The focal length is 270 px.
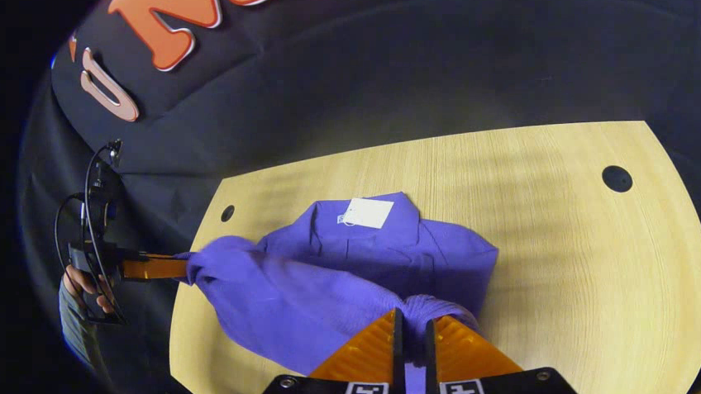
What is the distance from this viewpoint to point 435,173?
43.0 centimetres

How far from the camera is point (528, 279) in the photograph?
25.2cm

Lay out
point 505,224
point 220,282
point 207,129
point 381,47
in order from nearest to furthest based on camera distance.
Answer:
point 220,282, point 381,47, point 505,224, point 207,129

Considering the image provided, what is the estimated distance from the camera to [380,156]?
0.516 m

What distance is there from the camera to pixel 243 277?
0.204 metres

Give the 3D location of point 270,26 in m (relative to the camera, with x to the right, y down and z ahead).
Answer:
(-0.110, -0.228, 0.246)

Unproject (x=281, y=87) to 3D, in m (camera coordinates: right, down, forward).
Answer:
(-0.113, -0.186, 0.368)

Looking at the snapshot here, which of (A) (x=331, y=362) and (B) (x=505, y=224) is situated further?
(B) (x=505, y=224)

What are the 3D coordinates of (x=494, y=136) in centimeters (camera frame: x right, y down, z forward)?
(25.0, -12.4, 41.0)

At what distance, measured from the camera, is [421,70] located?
304mm

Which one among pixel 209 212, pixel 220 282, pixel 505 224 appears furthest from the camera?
pixel 209 212

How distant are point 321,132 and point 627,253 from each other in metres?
0.549

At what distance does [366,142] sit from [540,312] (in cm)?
44.1

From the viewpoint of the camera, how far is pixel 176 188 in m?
0.824

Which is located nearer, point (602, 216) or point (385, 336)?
point (385, 336)

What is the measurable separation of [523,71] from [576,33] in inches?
4.11

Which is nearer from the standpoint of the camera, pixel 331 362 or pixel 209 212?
pixel 331 362

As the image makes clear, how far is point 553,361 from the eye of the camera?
0.565ft

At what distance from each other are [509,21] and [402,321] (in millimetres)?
333

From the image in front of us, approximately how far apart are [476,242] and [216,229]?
2.046 ft

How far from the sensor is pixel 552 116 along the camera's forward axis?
0.336 m

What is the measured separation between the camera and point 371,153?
53.6 cm

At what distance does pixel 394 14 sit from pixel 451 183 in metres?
0.296
